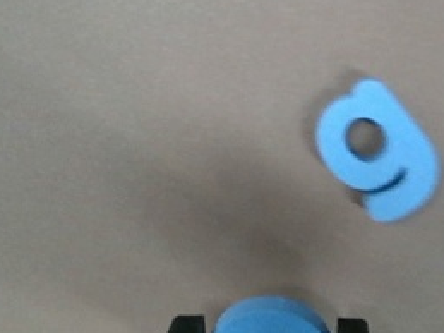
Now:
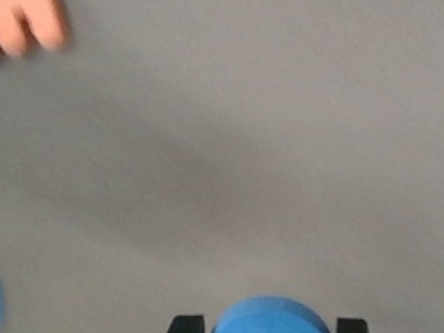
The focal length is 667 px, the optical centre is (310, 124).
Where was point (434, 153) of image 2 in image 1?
out of view
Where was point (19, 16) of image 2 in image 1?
out of view
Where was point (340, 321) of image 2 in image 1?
on the gripper
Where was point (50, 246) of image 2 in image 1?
out of view
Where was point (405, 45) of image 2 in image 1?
out of view
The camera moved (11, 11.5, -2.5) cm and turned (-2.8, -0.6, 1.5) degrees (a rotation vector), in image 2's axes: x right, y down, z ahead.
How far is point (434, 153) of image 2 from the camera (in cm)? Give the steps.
In image 1: out of view, so can't triangulate
Estimated depth ≈ 21.8 cm
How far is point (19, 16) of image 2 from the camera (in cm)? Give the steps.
In image 1: out of view, so can't triangulate
Estimated depth ≈ 20.6 cm
